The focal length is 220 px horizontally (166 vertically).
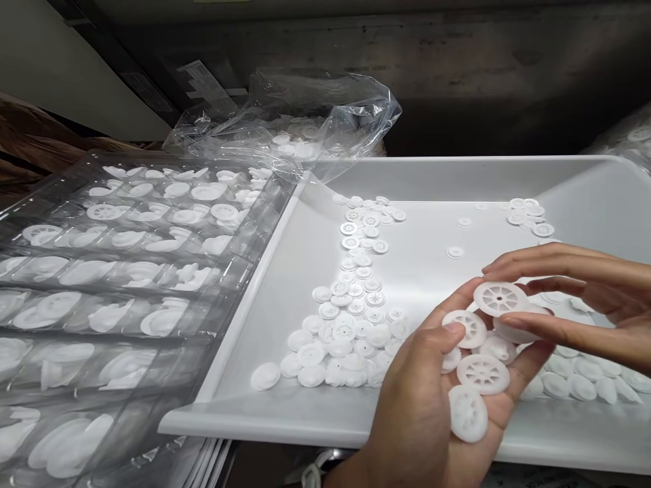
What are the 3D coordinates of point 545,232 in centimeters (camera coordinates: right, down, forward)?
(34.4, -2.4, 27.7)

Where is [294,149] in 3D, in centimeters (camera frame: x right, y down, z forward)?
(-4.4, -19.3, 35.2)

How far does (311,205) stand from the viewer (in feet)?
1.145

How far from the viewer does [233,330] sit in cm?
22.4

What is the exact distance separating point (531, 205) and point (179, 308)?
514 mm

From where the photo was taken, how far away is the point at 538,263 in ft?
0.317

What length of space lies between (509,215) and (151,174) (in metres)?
0.554

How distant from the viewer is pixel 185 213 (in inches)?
11.71

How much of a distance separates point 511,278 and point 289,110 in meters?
0.414

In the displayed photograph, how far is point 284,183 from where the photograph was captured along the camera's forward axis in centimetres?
34.6

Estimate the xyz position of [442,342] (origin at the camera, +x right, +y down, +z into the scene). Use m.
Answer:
(0.060, 0.068, 0.102)

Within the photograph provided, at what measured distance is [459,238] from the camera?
0.308 meters

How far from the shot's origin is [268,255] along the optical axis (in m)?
0.275

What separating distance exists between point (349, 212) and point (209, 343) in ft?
0.942

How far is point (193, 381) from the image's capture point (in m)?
0.201

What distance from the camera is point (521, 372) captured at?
105 millimetres
